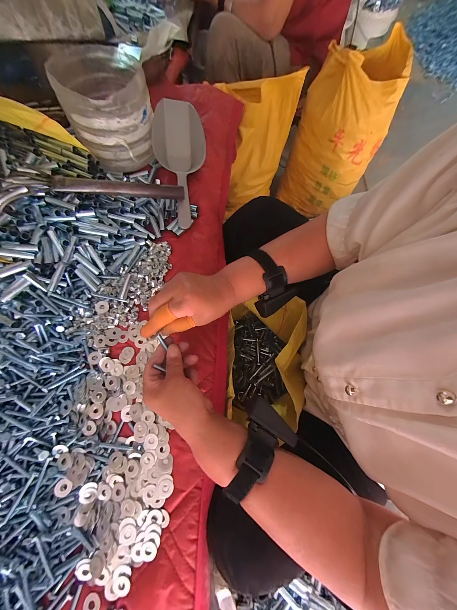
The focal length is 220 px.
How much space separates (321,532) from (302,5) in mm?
1193

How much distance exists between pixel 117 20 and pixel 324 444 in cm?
106.3

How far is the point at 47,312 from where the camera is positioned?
363 millimetres

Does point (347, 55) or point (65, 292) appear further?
point (347, 55)

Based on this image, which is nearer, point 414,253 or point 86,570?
point 414,253

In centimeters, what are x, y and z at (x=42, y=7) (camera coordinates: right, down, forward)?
(-32.6, -52.1, 39.0)

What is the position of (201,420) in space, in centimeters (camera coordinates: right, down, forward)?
(-3.2, 13.4, 25.8)

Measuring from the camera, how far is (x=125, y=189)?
0.40 meters

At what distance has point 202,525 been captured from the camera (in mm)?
301

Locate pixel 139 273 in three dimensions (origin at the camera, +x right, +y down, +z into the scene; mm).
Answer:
(-165, -58, 414)

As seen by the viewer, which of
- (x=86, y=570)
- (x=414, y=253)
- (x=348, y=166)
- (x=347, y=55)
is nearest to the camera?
(x=414, y=253)

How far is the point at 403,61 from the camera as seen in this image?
678mm

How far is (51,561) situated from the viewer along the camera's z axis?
293mm

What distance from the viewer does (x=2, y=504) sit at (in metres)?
0.29

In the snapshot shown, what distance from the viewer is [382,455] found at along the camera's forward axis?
0.23 metres

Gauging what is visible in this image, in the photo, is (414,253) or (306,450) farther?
(306,450)

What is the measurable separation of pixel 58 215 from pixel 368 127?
83.3 centimetres

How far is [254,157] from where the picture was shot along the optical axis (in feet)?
2.39

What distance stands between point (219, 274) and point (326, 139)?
0.67 metres

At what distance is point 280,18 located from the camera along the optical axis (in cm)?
65.5

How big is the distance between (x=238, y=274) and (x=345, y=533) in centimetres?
30.7

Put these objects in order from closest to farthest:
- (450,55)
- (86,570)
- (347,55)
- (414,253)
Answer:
(414,253) → (86,570) → (347,55) → (450,55)

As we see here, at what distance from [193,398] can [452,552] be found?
25.3 cm
